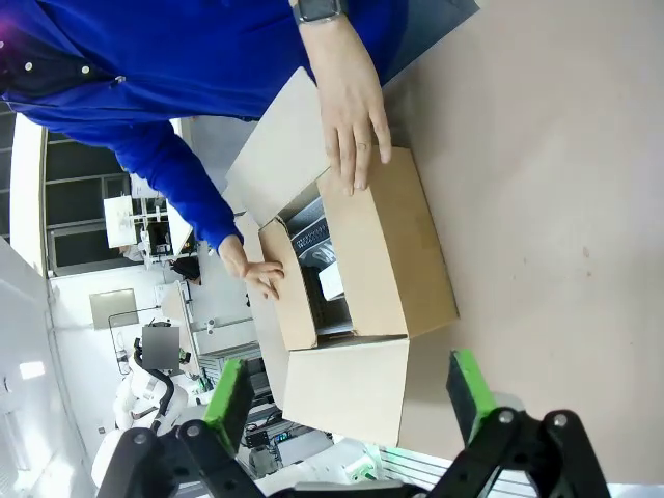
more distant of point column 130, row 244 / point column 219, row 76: Point column 130, row 244.
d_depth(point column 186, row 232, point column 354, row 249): 1.33 metres.
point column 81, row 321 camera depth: 4.54 metres.
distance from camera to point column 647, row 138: 0.25 metres.
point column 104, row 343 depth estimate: 4.69 metres.
